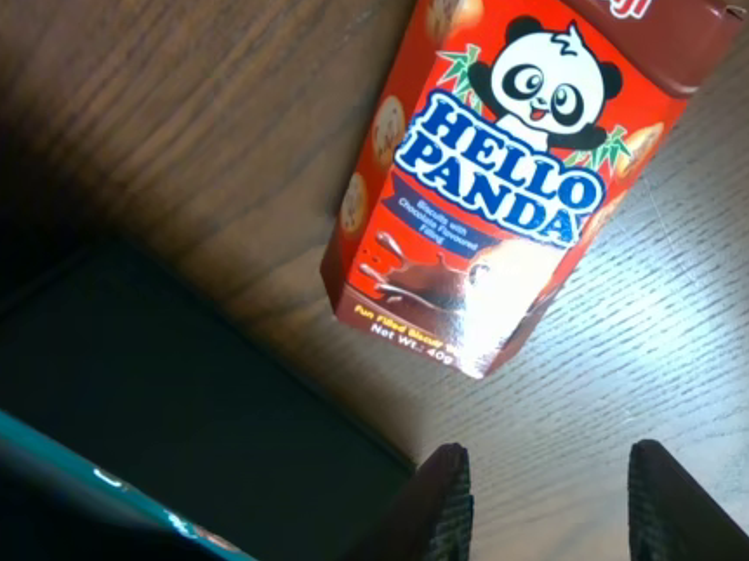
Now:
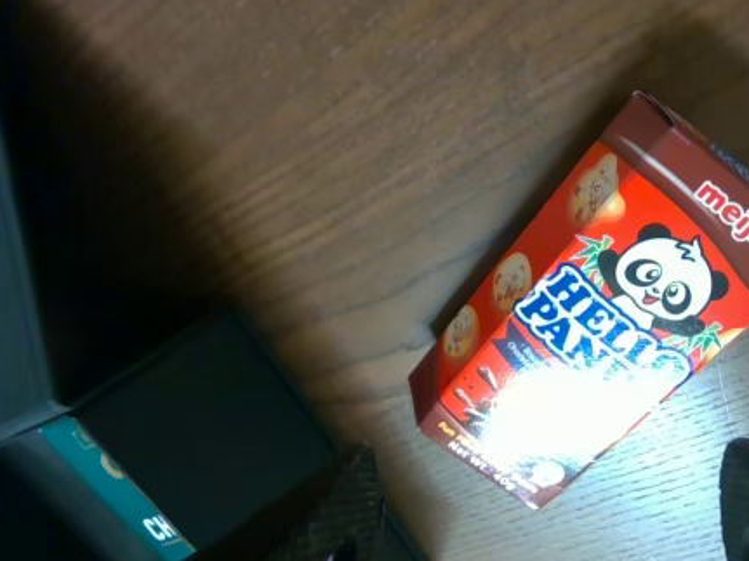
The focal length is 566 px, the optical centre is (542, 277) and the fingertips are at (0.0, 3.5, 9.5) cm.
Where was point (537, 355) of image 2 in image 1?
[433, 207]
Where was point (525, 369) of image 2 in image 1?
[425, 226]
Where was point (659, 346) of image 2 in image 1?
[562, 168]
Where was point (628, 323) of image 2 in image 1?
[521, 148]
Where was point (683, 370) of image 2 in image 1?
[595, 192]
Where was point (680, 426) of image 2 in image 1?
[625, 269]
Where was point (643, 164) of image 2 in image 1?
out of view
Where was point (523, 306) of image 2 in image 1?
[403, 153]
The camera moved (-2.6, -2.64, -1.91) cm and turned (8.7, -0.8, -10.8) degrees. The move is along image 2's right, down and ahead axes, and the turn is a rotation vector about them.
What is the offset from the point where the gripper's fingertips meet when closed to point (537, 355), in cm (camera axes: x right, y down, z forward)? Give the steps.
In image 1: (433, 207)
Lens distortion: small
With the camera's turn undone = (433, 207) rotated by (-8.7, 0.8, 10.8) degrees = (449, 275)
Parallax in x = 449 - 537 = -88 px
Pixels from centre = 449 - 542 = -93 px
Depth = (focal length * move right - pixels from centre * move ahead) / parallax = (566 * (-2.6) - (-93) * (-1.91)) / (-88) = (-1471.6 - 177.63) / (-88) = -1649.23 / (-88) = 18.7 cm
Right of the camera = (x - centre x) * depth / focal length = (537 - 542) * 18.7 / 566 = -0.2 cm
Down from the camera = (y - centre y) * depth / focal length = (355 - 277) * 18.7 / 566 = 2.6 cm
From the fingertips = (right, down, depth) - fingertips = (-0.2, 2.6, 18.7) - (0.0, 3.5, 9.5) = (-0.2, -0.9, 9.2) cm
Between the fingers? no
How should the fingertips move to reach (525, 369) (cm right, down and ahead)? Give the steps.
In image 1: (425, 226)
Lens distortion: small
With the camera's turn undone = (425, 226) rotated by (-8.7, 0.8, 10.8) degrees = (437, 292)
Parallax in x = 437 - 525 = -88 px
Pixels from centre = 437 - 542 = -105 px
Depth = (focal length * move right - pixels from centre * move ahead) / parallax = (566 * (-2.6) - (-105) * (-1.91)) / (-88) = (-1471.6 - 200.55) / (-88) = -1672.15 / (-88) = 19.0 cm
Right of the camera = (x - centre x) * depth / focal length = (525 - 542) * 19.0 / 566 = -0.6 cm
Down from the camera = (y - centre y) * depth / focal length = (369 - 277) * 19.0 / 566 = 3.1 cm
From the fingertips = (right, down, depth) - fingertips = (-0.6, 3.1, 19.0) - (0.0, 3.5, 9.5) = (-0.6, -0.4, 9.5) cm
Between the fingers? no
